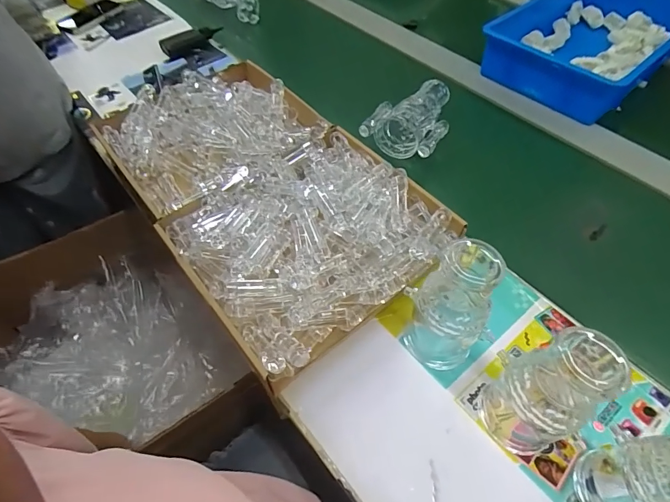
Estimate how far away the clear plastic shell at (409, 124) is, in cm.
70.0
